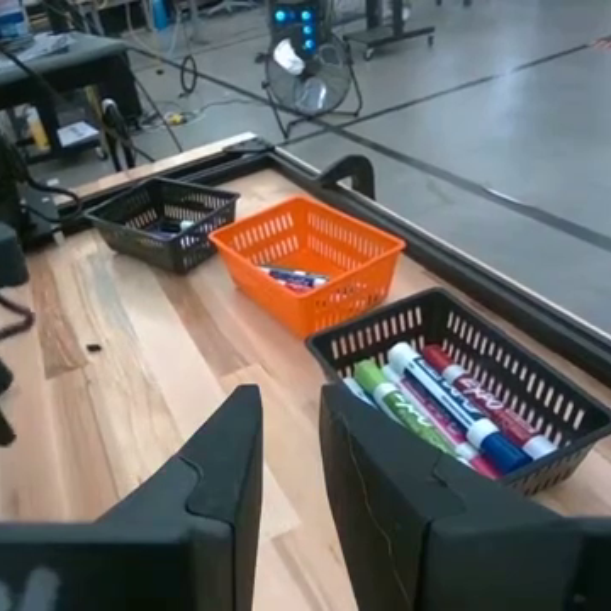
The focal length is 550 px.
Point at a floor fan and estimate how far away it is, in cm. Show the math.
Position in the image: (311, 82)
Opposite edges: (265, 76), (348, 49)
Apparent size = sqrt((348 - 265)^2 + (76 - 49)^2) = 87 px
Actual size ≈ 54.3 cm
Depth = focal length * actual size / apparent size = 550 * 54.3 / 87 = 343.3 cm
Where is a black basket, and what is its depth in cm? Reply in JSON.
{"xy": [160, 197], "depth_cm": 69.2}
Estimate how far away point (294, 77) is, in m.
3.46
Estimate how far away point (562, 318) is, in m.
0.40
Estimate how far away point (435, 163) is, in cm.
275.8
